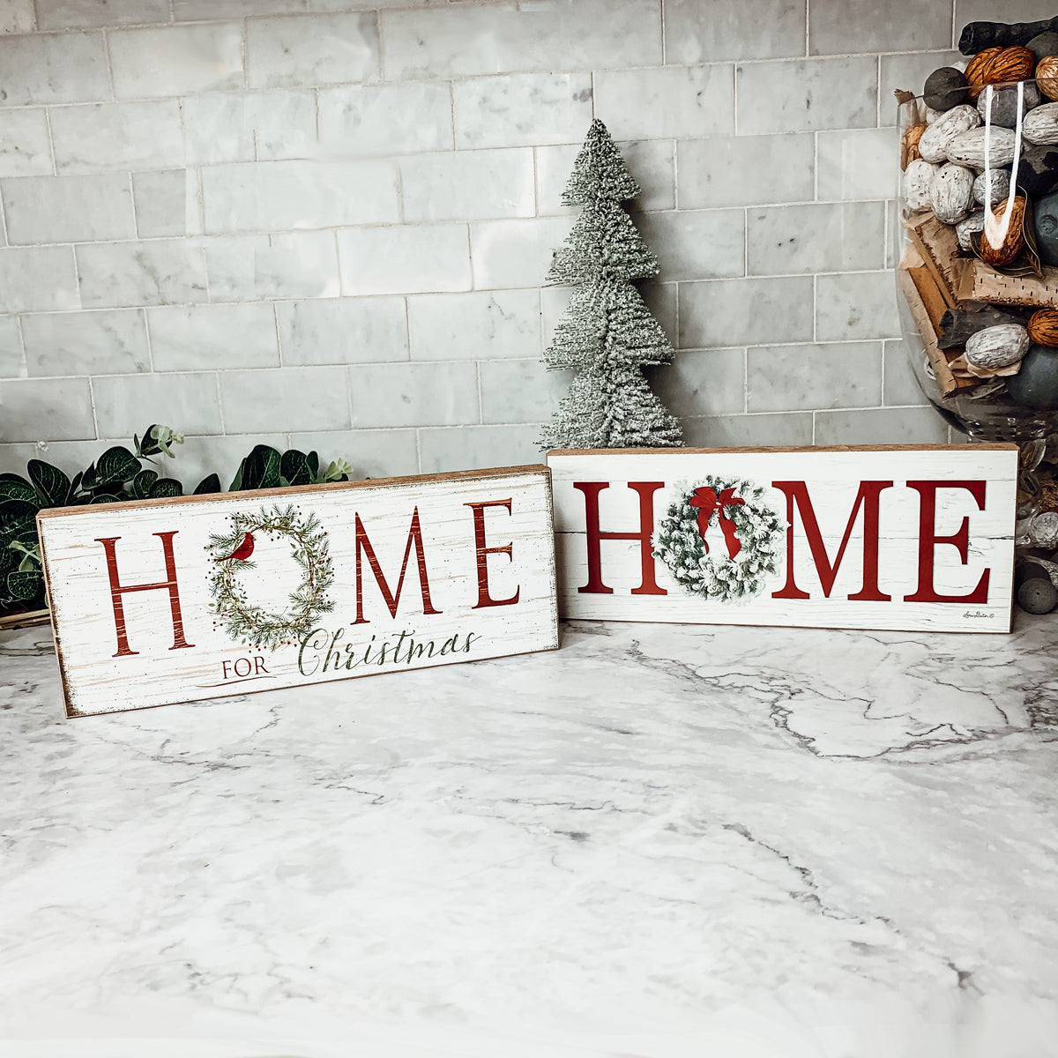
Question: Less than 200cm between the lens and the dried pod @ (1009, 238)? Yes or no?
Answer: Yes

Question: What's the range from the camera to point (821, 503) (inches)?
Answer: 54.7in, roughly.

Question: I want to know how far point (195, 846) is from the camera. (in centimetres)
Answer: It's roughly 108.0cm from the lens.

